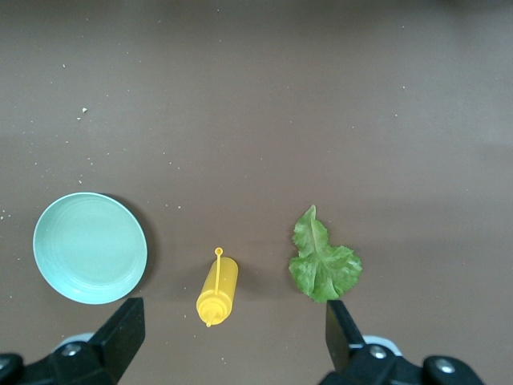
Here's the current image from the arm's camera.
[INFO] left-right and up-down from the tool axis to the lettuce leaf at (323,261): 12.6 cm right and 9.8 cm down
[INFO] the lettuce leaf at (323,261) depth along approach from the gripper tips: 36.1 cm
